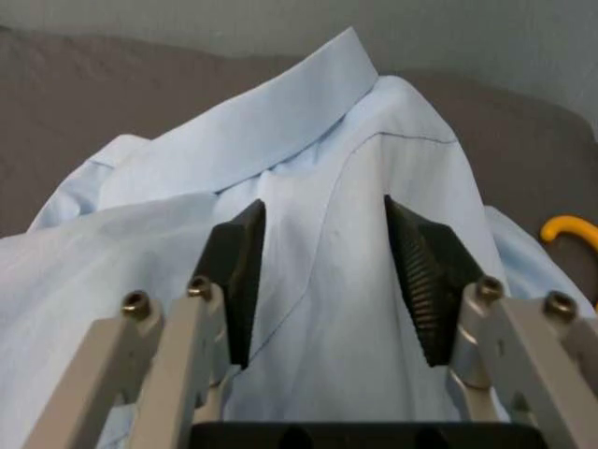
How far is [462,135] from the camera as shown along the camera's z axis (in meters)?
0.297

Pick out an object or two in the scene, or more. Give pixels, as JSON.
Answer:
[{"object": "yellow hanger", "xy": [568, 229]}, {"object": "crumpled shirt", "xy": [308, 169]}]
